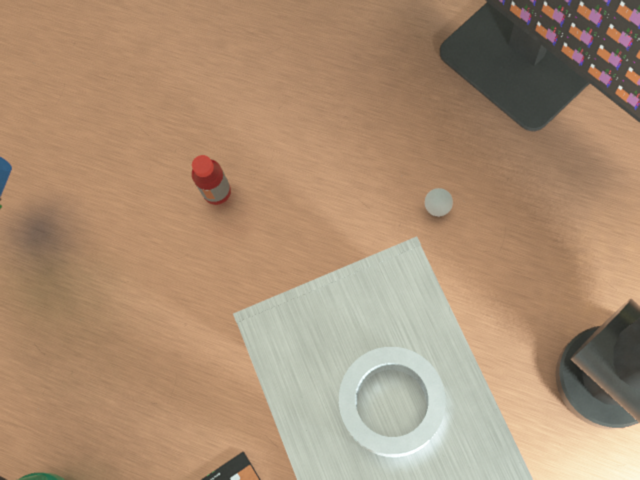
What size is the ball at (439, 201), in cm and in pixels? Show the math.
Actual size ≈ 4.1 cm
Edges: (439, 188), (439, 215)
Apparent size = 215 - 188 = 27 px
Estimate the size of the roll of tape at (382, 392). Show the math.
Actual size ≈ 10.9 cm
Edges: (353, 363), (429, 438)
Apparent size = sqrt((429 - 353)^2 + (438 - 363)^2) = 107 px
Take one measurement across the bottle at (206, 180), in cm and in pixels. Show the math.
Actual size ≈ 4.3 cm
Edges: (197, 185), (223, 172)
Apparent size = sqrt((223 - 197)^2 + (185 - 172)^2) = 29 px
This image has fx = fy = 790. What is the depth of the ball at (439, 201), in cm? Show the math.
Distance = focal length * actual size / apparent size = 790 * 4.1 / 27 = 120.0 cm
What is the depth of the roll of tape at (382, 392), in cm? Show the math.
Distance = focal length * actual size / apparent size = 790 * 10.9 / 107 = 80.5 cm
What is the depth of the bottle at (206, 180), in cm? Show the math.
Distance = focal length * actual size / apparent size = 790 * 4.3 / 29 = 117.1 cm
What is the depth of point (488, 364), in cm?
114.8
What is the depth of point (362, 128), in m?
1.280
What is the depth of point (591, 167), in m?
1.228
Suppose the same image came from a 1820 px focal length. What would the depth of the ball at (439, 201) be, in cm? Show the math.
Distance = focal length * actual size / apparent size = 1820 * 4.1 / 27 = 276.4 cm
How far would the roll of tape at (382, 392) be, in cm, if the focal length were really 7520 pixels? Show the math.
Distance = focal length * actual size / apparent size = 7520 * 10.9 / 107 = 766.1 cm
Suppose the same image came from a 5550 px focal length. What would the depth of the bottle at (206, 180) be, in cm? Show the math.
Distance = focal length * actual size / apparent size = 5550 * 4.3 / 29 = 822.9 cm
